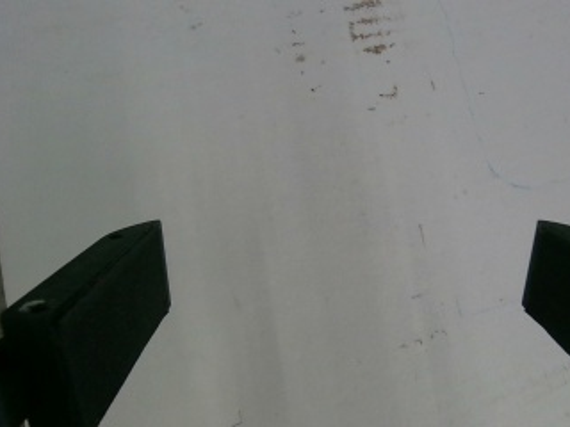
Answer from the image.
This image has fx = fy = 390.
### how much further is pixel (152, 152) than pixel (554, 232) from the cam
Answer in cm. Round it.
Depth-wise, pixel (152, 152) exceeds pixel (554, 232) by 15 centimetres.

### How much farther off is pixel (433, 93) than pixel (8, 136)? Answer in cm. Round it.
Seen from the camera, pixel (433, 93) lies further off than pixel (8, 136) by about 5 centimetres.

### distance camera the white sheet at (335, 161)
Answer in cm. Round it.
Looking through the camera, the white sheet at (335, 161) is about 25 centimetres away.

